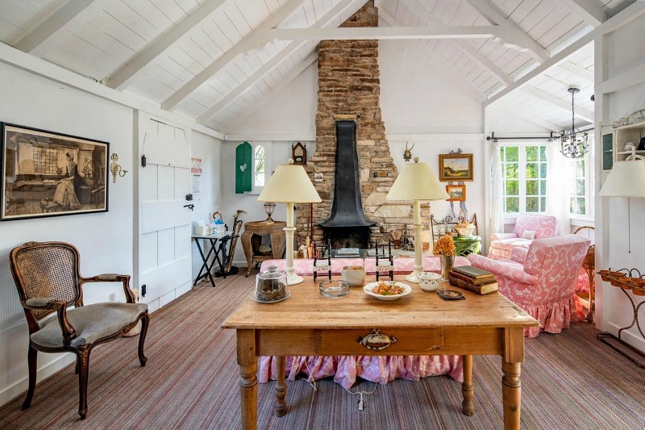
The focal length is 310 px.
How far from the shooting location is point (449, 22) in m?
4.46

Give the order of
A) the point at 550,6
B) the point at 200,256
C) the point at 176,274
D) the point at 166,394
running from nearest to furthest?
the point at 166,394 → the point at 550,6 → the point at 176,274 → the point at 200,256

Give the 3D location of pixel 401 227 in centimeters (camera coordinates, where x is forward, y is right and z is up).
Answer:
(539, 136, -22)

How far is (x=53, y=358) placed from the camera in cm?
233

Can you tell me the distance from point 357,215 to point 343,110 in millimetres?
1880

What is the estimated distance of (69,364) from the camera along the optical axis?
2.46 meters

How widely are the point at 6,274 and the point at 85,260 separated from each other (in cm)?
61

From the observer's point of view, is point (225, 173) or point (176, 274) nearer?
point (176, 274)

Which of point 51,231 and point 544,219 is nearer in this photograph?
point 51,231

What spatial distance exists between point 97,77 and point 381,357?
3.29 m

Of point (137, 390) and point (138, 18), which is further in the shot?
point (138, 18)

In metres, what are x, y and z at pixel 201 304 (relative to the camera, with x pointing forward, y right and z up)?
(3.77, -1.47, -1.08)

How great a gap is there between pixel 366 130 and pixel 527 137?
2.87 meters

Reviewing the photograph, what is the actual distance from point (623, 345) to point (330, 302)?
9.11ft

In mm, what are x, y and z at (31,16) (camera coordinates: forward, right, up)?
(2016, -1891, 1287)

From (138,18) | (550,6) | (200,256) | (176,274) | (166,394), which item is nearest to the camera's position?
(166,394)

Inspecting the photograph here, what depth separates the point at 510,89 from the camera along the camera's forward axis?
462 centimetres

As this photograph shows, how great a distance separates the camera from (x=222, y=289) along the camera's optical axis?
4363 mm

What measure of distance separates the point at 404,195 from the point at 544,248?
1831 mm

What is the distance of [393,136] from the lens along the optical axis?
560 cm

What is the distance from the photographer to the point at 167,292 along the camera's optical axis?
379 cm

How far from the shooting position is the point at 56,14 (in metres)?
2.07

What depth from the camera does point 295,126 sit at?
561cm
